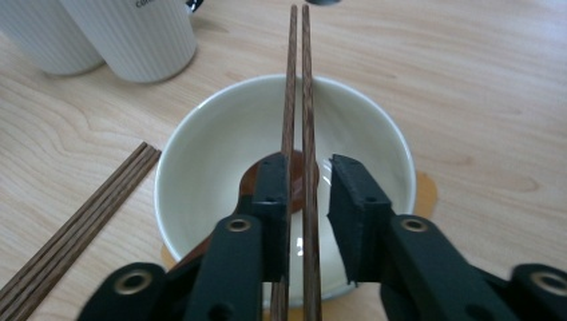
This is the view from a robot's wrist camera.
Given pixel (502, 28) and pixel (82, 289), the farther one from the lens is pixel (502, 28).
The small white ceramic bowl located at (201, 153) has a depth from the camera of 17 centimeters.
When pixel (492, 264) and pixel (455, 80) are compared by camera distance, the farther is pixel (455, 80).
